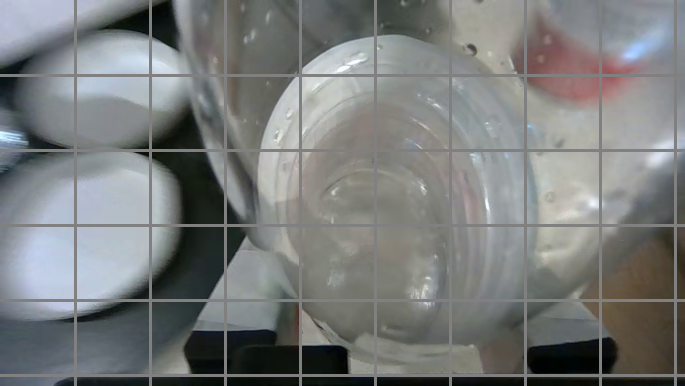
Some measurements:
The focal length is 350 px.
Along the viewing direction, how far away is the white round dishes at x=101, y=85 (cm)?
About 26.3 centimeters.

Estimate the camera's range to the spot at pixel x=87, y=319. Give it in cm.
About 20.0 centimeters.

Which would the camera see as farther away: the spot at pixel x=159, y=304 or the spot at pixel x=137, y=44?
The spot at pixel x=137, y=44.

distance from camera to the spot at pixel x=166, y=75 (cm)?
About 27.0 centimeters.

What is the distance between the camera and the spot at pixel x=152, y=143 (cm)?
About 24.8 centimeters.

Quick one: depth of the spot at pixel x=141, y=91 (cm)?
About 26.5 centimeters.

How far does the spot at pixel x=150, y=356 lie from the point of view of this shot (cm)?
About 19.5 centimeters.

